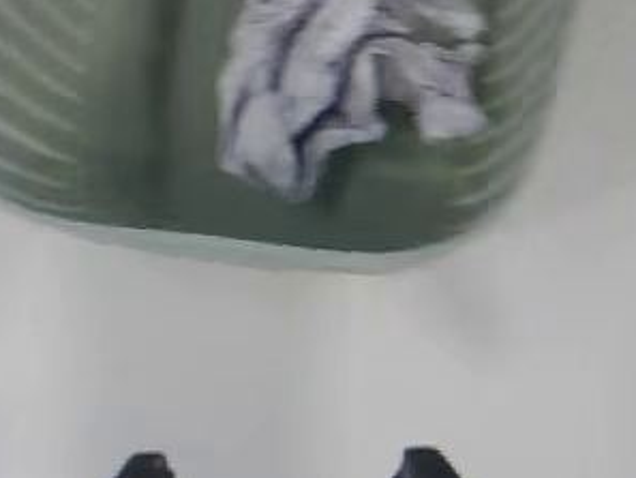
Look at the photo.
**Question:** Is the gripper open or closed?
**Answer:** Open

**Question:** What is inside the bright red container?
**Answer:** The container is green, not red; it holds a cloth.

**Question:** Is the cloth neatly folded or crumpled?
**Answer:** Crumpled

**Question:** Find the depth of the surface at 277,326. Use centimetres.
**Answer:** 33.2

